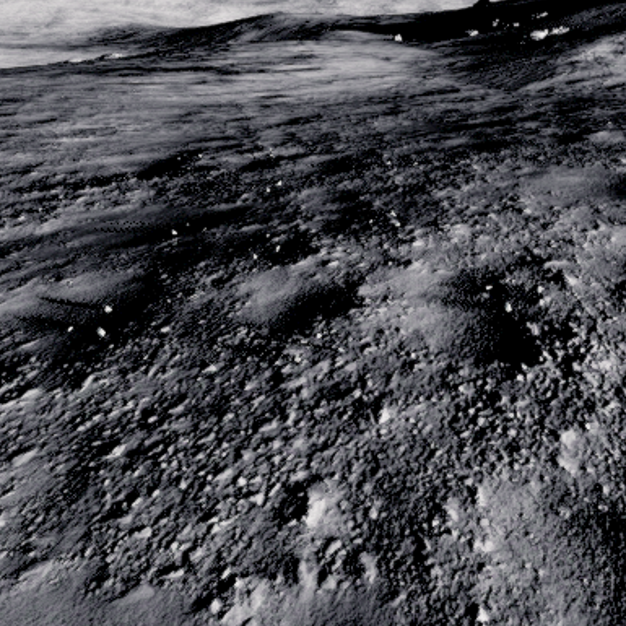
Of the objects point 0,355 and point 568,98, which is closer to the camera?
point 0,355

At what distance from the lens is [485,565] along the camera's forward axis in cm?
150

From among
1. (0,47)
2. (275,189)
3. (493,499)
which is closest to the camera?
(493,499)

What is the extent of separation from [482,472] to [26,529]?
1.62 meters

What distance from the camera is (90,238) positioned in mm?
4398

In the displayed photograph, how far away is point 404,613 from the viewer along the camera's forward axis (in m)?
1.38

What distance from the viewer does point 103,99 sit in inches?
467

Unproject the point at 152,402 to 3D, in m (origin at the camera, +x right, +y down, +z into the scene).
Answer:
(-0.72, 0.41, 2.33)

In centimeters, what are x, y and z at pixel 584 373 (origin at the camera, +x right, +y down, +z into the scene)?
(126, 29, 235)

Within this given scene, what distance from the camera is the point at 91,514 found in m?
1.78

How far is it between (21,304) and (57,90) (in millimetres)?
11328

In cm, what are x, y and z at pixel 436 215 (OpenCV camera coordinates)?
(101, -76, 431)

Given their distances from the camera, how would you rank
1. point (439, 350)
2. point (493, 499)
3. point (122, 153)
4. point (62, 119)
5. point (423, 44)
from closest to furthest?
point (493, 499) < point (439, 350) < point (122, 153) < point (62, 119) < point (423, 44)

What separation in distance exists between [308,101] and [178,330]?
11409mm

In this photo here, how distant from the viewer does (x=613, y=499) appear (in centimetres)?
169

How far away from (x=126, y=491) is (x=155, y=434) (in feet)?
1.01

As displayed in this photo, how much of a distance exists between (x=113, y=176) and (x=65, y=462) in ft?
16.0

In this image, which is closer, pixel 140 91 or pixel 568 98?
pixel 568 98

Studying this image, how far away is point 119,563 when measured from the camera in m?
1.59

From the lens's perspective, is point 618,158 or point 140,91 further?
point 140,91

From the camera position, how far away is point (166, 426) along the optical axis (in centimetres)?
217

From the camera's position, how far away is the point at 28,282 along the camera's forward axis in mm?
3576

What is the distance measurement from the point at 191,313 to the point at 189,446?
1.14 meters
